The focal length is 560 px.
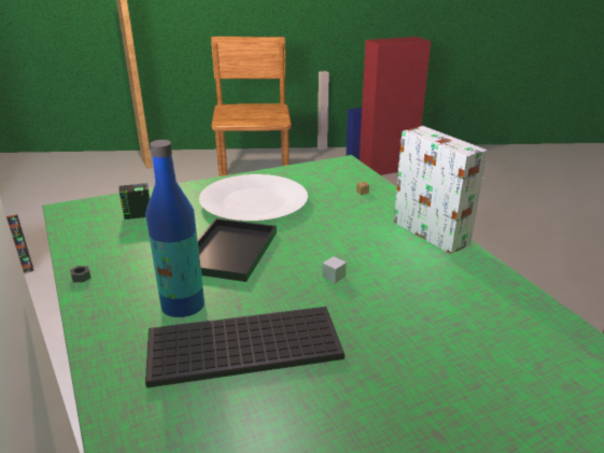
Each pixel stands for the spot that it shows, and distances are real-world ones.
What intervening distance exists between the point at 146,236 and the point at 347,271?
0.446m

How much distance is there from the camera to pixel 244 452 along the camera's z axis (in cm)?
72.7

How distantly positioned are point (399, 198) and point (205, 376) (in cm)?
61.8

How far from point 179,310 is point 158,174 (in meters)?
0.242

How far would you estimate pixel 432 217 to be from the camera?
1183mm

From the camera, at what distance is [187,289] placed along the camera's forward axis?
0.961m

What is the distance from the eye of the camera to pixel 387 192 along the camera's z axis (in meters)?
1.438

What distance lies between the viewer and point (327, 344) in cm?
88.9

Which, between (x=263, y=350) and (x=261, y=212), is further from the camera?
(x=261, y=212)

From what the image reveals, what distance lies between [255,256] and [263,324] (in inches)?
8.47

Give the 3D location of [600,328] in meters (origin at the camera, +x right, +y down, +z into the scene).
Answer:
(1.274, 0.435, 2.302)

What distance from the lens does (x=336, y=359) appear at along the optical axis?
34.53 inches

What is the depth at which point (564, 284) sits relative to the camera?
2598mm

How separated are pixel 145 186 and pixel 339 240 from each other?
0.453 m

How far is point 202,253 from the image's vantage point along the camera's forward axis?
116.6 cm

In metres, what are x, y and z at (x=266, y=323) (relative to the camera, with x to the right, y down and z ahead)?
(-0.059, 0.162, 0.939)

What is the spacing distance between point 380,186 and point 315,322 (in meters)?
0.615

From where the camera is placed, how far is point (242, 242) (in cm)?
120.4

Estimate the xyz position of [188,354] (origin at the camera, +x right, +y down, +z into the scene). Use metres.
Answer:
(-0.175, 0.199, 0.876)
